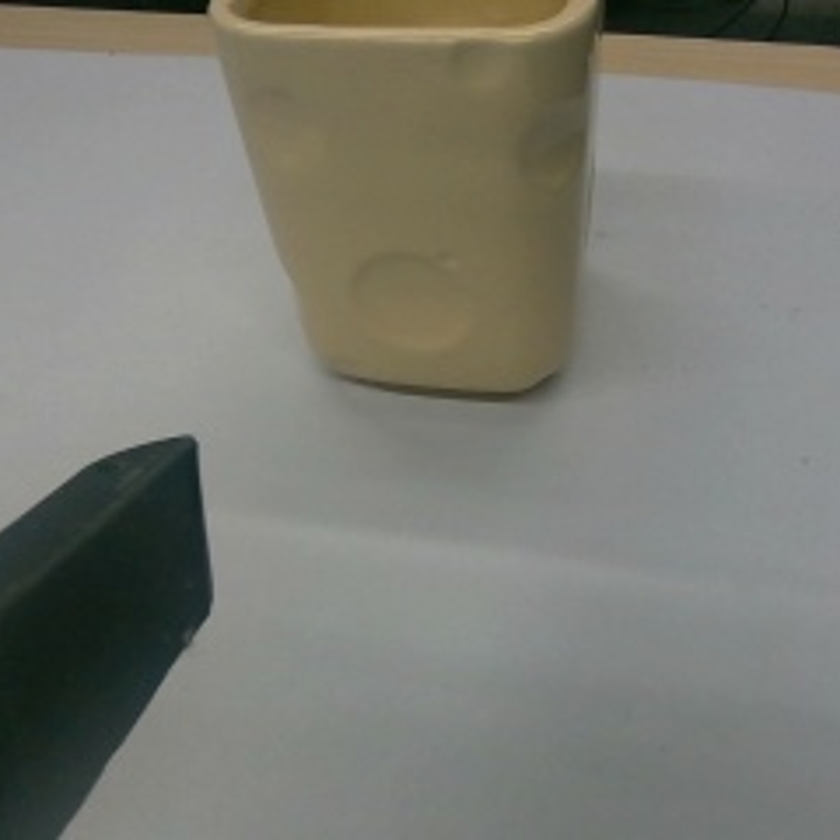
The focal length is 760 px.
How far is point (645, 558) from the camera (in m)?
0.193
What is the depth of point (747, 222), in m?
0.280
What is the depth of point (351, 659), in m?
0.179
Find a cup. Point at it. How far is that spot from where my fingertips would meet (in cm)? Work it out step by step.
Where the fingertips would meet: pixel (541, 463), depth ~ 11.2 cm
Cup: pixel (414, 99), depth ~ 15.5 cm
Ahead = object depth - fingertip depth = 15.5 - 11.2 = 4.3 cm
Right of the fingertips ~ -2.2 cm
Down from the fingertips ~ -7.2 cm
Distance = sqrt(ahead**2 + right**2 + down**2) = sqrt(4.3**2 + (-2.2)**2 + (-7.2)**2) = 8.7 cm
